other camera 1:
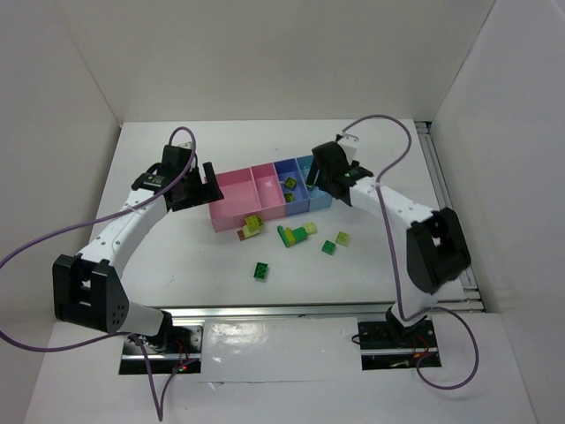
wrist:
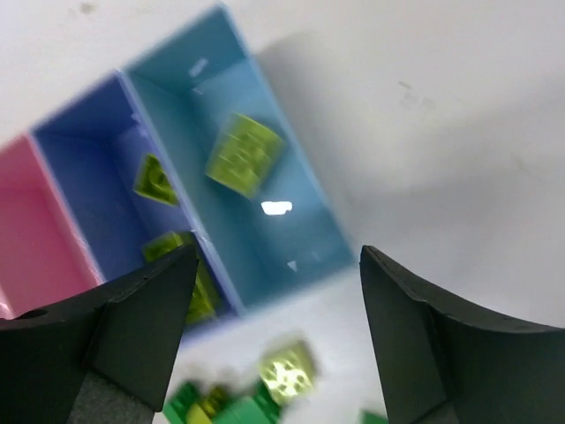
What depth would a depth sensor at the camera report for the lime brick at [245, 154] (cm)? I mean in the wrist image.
23.3
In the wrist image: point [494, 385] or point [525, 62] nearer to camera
point [494, 385]
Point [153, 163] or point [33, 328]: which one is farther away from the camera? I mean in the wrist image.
point [153, 163]
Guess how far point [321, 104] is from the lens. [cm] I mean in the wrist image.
25.6
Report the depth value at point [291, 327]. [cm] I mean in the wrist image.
26.6
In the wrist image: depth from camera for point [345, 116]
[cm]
25.3
